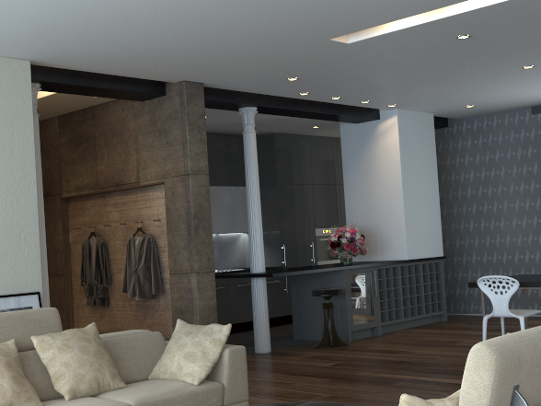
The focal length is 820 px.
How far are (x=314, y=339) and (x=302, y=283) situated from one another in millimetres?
735

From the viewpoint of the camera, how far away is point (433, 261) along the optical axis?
11689 millimetres

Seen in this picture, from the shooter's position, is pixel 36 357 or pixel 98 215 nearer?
pixel 36 357

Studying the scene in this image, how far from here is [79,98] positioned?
8.95 metres

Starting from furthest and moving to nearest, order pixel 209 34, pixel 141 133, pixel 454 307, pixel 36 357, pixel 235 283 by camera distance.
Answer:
pixel 454 307
pixel 235 283
pixel 141 133
pixel 209 34
pixel 36 357

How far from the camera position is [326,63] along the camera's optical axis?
8048mm

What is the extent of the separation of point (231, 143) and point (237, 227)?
1312mm

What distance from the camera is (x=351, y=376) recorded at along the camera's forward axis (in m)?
7.60

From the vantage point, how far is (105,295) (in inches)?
370

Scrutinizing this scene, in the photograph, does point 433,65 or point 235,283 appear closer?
point 433,65

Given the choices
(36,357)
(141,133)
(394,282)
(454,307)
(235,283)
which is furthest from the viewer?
(454,307)

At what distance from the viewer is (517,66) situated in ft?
29.1

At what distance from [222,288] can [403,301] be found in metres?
2.55

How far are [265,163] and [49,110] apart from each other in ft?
13.7

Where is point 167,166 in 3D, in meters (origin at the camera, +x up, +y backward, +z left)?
(0.39, -8.53, 1.08)

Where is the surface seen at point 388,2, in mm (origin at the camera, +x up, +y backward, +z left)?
(1479, -6079, -869)

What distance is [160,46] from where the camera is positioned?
6.89 meters

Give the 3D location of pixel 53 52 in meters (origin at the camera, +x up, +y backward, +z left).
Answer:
(1.27, -6.85, 1.83)

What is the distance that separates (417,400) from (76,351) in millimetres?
3128

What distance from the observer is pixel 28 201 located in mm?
6920

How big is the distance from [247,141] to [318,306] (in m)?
2.35

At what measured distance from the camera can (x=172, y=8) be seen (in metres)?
5.84
